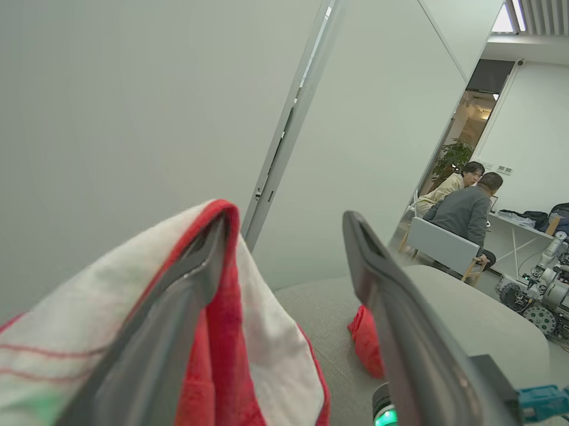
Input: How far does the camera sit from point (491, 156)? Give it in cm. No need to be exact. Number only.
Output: 373
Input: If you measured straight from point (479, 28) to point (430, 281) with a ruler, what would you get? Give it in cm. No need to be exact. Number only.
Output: 109
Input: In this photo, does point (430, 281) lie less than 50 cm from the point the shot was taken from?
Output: no
